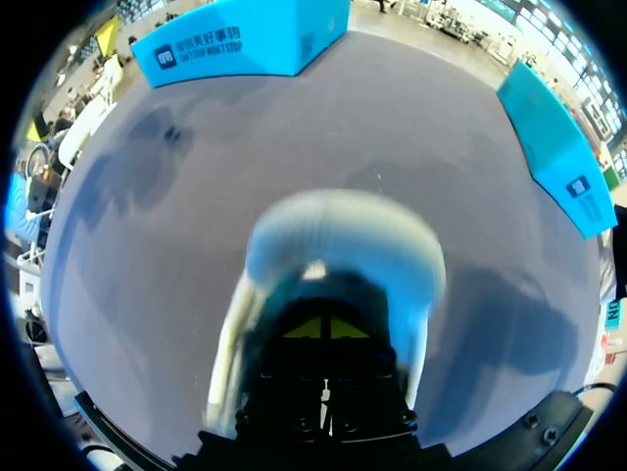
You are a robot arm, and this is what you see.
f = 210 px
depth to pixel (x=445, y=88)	24.0 cm
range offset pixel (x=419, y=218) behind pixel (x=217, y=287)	2.4 cm
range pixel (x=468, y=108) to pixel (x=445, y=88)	5.4 cm
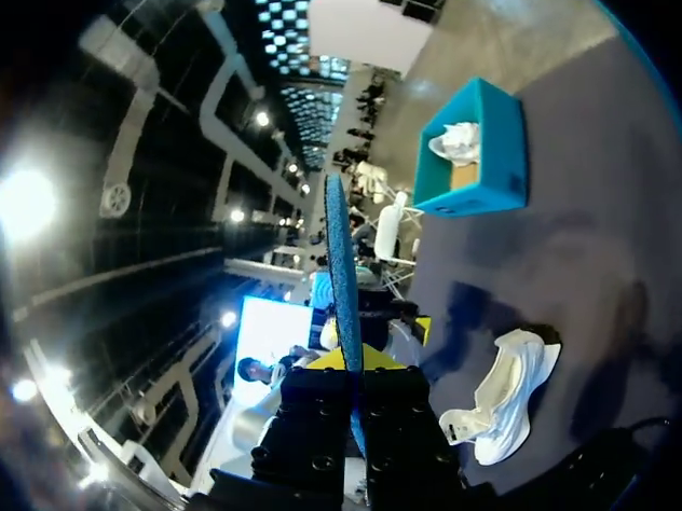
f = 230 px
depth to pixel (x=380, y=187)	271.6 cm
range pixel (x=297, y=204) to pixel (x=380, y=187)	499.5 cm
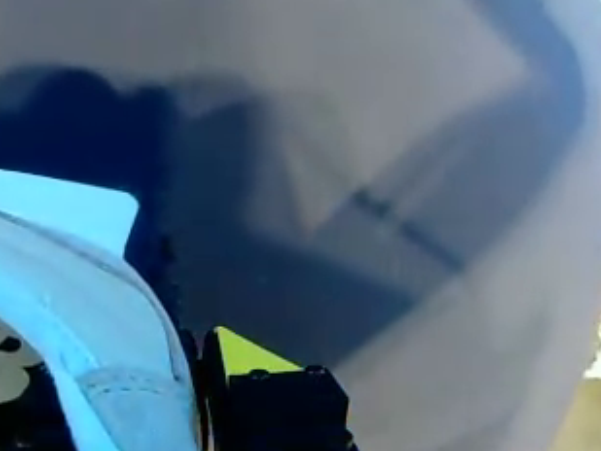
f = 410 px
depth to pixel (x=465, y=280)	28.6 cm
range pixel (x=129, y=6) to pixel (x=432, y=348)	28.6 cm
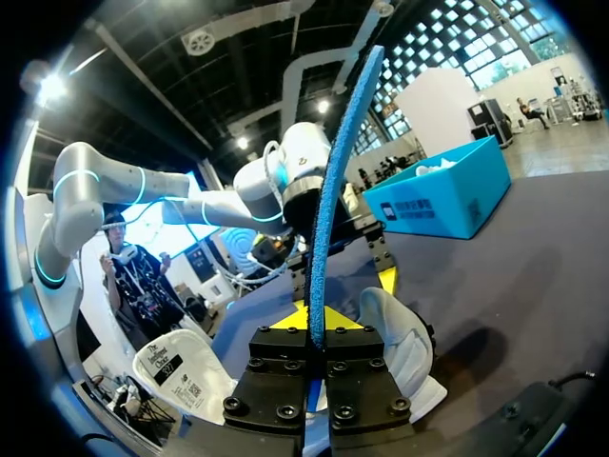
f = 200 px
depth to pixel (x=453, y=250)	30.9 cm
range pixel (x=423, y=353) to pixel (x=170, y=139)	599.9 cm
